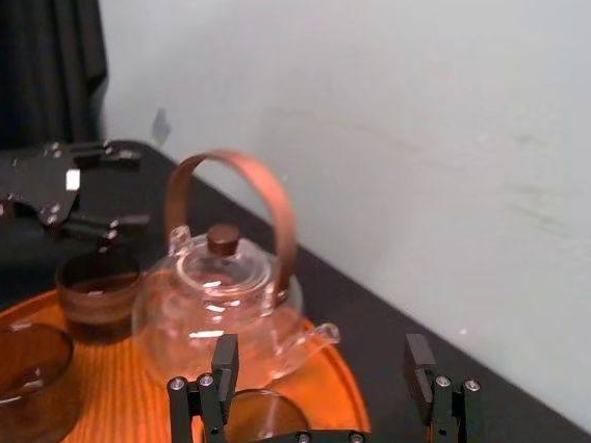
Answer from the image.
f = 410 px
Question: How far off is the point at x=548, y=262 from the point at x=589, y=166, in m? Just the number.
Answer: 0.089

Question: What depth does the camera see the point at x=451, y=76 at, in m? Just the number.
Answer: 0.379

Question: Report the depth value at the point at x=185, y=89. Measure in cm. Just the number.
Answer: 72.1

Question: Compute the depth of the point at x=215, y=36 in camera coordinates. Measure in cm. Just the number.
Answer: 62.3

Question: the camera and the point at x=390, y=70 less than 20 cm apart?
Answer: nope

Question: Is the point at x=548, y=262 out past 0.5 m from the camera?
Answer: nope

